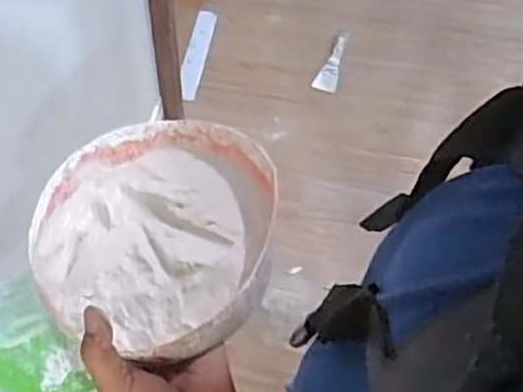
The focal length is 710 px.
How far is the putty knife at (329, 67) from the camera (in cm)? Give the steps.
Opposite edges: (341, 32), (326, 93)
Real size parallel to the image plane ≈ 16.6 cm
Apparent size = sqrt((341 - 326)^2 + (93 - 32)^2) = 63 px
Depth = focal length * real size / apparent size = 710 * 16.6 / 63 = 187.1 cm
